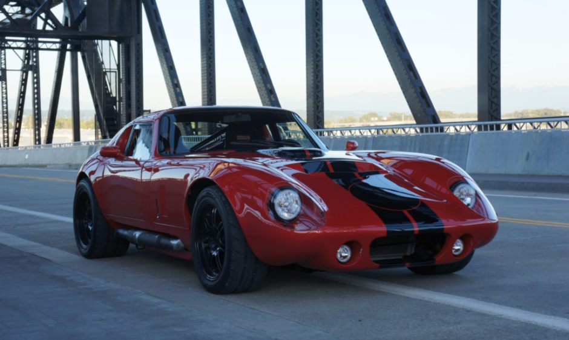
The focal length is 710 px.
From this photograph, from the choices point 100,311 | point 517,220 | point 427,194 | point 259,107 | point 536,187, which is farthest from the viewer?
point 536,187

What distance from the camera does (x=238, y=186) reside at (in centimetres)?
466

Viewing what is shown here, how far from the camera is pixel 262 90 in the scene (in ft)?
77.1

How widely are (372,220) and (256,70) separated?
1970cm

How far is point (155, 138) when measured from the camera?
603 centimetres

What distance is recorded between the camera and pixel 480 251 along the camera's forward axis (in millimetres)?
6508

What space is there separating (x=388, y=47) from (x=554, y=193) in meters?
6.57

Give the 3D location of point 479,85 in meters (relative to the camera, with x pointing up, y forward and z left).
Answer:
(1.89, 15.94, -4.37)

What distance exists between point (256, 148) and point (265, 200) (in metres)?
1.52

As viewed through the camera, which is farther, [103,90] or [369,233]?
[103,90]

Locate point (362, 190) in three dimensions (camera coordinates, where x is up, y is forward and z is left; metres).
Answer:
(-0.14, 4.87, -0.53)

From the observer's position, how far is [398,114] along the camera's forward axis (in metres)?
35.5

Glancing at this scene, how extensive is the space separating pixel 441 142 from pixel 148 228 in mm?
12126

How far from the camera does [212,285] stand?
4.79 meters

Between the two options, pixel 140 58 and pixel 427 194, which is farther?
pixel 140 58

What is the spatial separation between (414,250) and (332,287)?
65 cm

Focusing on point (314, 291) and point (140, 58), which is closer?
point (314, 291)

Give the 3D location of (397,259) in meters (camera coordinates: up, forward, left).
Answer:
(-0.60, 4.75, -0.76)

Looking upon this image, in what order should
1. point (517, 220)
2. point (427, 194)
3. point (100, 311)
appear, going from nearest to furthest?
point (100, 311) → point (427, 194) → point (517, 220)

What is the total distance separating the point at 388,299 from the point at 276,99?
18765mm

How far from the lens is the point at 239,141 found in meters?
6.10

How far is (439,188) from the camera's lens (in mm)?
5211

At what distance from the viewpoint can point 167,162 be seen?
559cm
